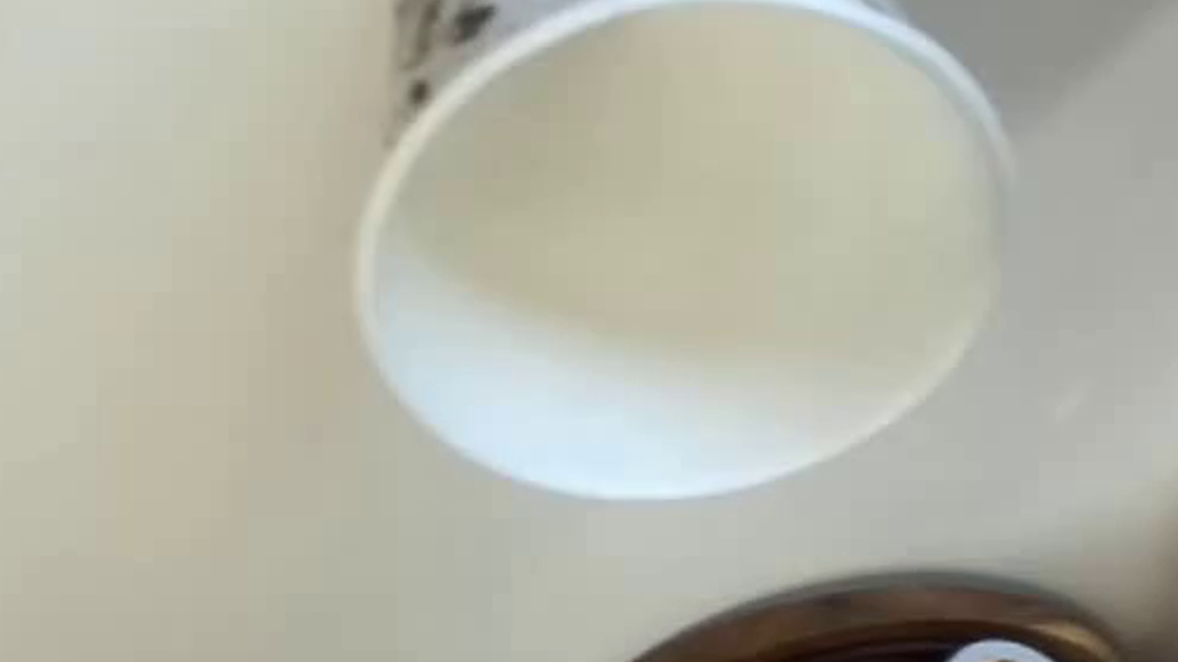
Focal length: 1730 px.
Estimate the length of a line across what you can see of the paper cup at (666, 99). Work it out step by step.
True span ≈ 7.8 cm
Opposite edges: (394, 65), (1001, 142)
Span in pixels = √((1001 - 394)² + (142 - 65)²) = 612 px
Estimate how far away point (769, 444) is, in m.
0.258
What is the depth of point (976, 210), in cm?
23.2
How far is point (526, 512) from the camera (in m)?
0.428
